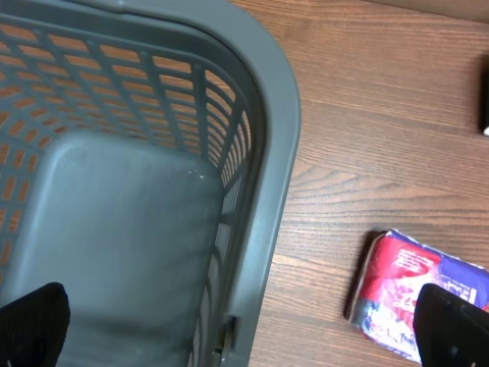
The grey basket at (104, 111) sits 11.5 in from the gripper's fingertips.
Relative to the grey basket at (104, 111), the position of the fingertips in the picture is lower.
